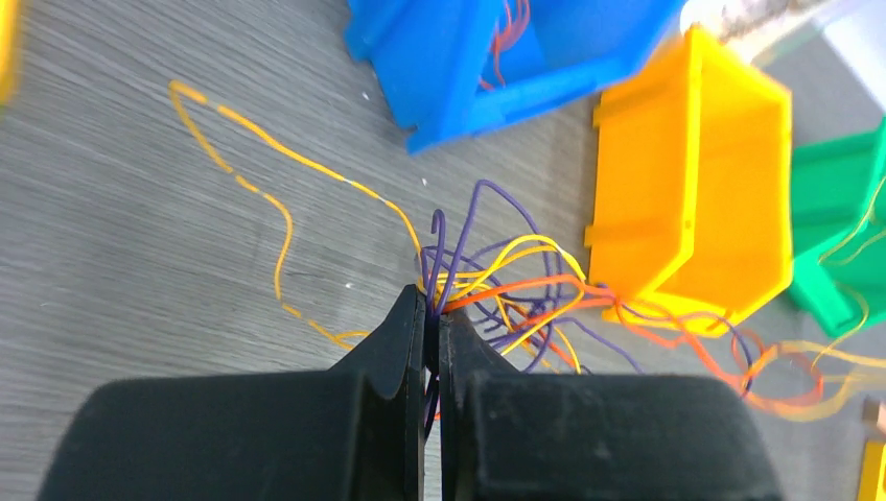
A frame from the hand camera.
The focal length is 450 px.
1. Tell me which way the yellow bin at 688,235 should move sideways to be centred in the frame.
left
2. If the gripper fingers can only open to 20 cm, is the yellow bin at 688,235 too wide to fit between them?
no
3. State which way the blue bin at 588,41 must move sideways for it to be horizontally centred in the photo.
left
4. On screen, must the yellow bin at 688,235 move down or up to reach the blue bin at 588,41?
up
